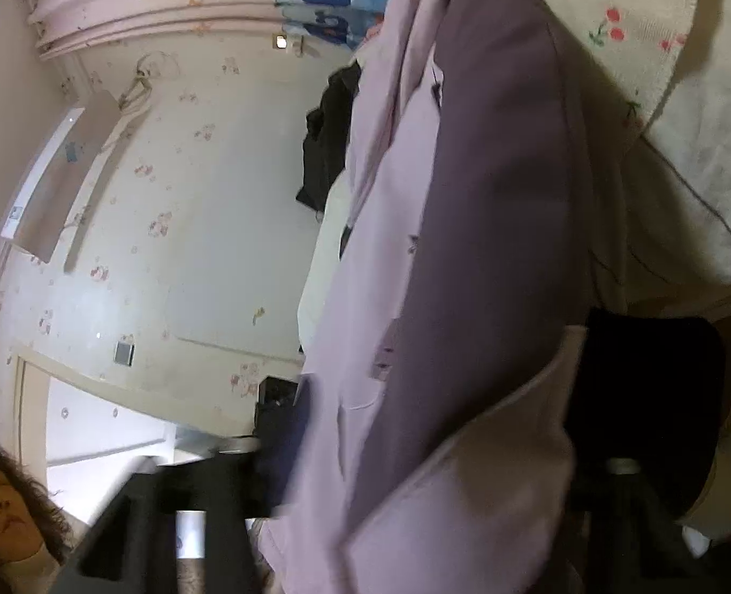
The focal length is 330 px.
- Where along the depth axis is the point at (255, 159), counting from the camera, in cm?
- 129.8 cm
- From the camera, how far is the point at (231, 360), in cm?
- 110.4 cm
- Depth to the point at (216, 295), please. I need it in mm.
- 1144 mm
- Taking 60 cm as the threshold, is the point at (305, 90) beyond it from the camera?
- yep
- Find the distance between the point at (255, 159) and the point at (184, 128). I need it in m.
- 0.454 m
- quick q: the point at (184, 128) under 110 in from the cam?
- yep
